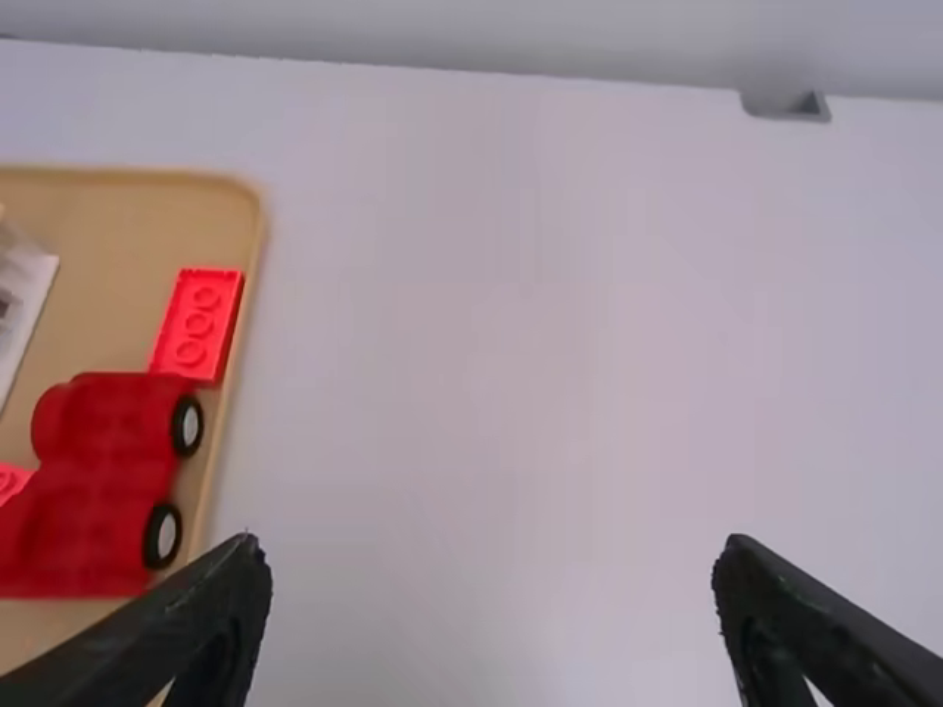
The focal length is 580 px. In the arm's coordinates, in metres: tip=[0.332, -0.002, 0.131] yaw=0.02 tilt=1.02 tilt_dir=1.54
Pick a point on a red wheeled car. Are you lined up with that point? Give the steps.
Red wheeled car: pixel (103, 477)
Going straight down, the gripper lands at: (460, 656)
Offset right in the picture ≈ -0.147 m
Offset up in the picture ≈ 0.062 m
Picture right, in the arm's axes = (cos(yaw), sin(yaw)) = (cos(0.02), sin(0.02)) = (1.000, 0.020)
Picture up, in the arm's axes = (-sin(yaw), cos(yaw)) = (-0.020, 1.000)
Move = offset right × picture right + offset up × picture up = -0.147 × (1.000, 0.020) + 0.062 × (-0.020, 1.000) = (-0.148, 0.059) m
Goal = tip + move = (0.332, -0.002) + (-0.148, 0.059) = (0.184, 0.057) m
Distance to move = √((-0.148)² + 0.059²) = 0.159 m
Lined up (within 0.02 m)? 0.159 ≥ 0.02, so no
